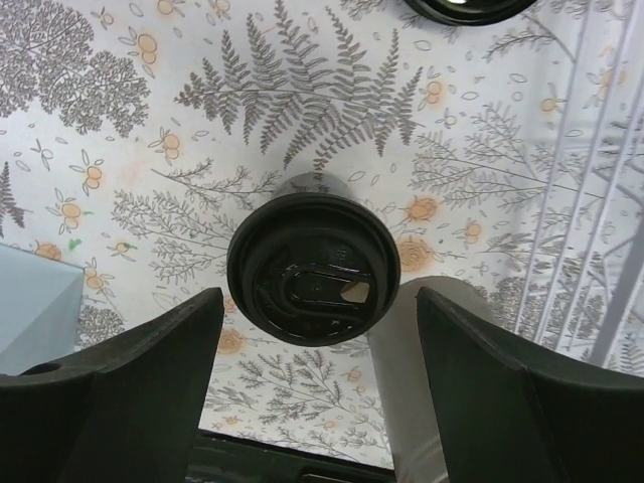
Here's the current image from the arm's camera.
Give the 3D distance separating point <45, 205> and point <179, 296>. No need to be exact.
=> Around 12cm.
Distance of the grey holder at <397, 404> relative to point <408, 353>? No need to be exact.
=> Around 3cm.
Need depth of the grey holder at <397, 404> from the camera. No need to be exact.
=> Around 25cm.
am i right that point <178, 316> is further from camera than point <45, 205>
Return a boolean.
=> False
Compute the depth of point <289, 174> in camera coordinates. No need to be exact.
=> Around 28cm.
Find the distance between point <124, 466> and the camera. No need to be exact.
=> Around 8cm.
Give me the range from the camera to point <220, 181>. No need to be exact.
=> Around 28cm.
Is point <179, 296> nearer than 53cm to the camera or not? Return a boolean.
=> True
